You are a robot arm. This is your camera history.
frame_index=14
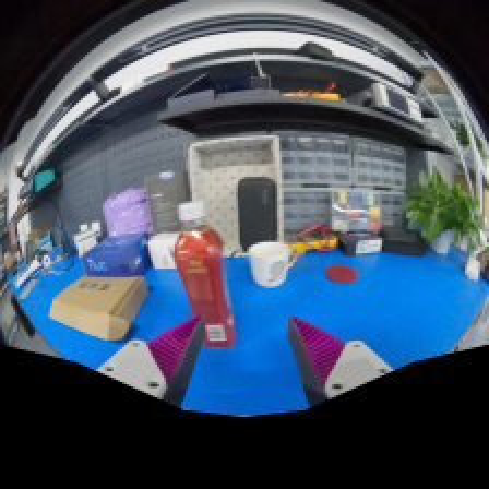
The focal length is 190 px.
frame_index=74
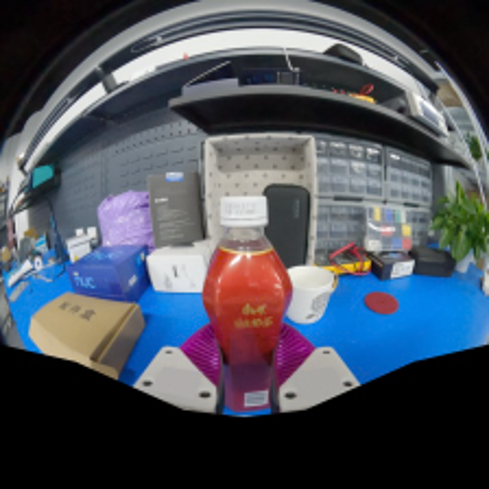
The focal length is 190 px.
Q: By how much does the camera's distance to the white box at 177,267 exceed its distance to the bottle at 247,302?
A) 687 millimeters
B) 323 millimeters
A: B
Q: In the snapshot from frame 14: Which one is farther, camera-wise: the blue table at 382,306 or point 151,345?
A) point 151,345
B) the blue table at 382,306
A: B
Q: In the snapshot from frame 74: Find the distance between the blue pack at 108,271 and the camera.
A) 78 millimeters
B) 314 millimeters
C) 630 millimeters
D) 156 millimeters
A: B
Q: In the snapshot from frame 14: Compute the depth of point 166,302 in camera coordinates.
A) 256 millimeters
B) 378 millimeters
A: B
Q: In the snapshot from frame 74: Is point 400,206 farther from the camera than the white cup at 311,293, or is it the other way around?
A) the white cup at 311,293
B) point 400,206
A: B
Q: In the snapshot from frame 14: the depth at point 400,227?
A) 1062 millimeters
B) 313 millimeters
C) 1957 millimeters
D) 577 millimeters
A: D
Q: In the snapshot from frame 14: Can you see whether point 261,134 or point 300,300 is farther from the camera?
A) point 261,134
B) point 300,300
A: A
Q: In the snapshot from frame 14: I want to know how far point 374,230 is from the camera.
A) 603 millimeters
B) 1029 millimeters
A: A
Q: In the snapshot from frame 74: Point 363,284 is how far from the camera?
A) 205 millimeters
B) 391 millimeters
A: B
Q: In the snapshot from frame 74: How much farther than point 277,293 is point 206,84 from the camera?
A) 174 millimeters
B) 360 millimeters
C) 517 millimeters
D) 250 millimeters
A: D
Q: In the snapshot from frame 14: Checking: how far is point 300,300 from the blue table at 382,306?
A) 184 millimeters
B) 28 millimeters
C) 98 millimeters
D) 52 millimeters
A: A
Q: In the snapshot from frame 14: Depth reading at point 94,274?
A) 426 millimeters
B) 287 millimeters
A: A
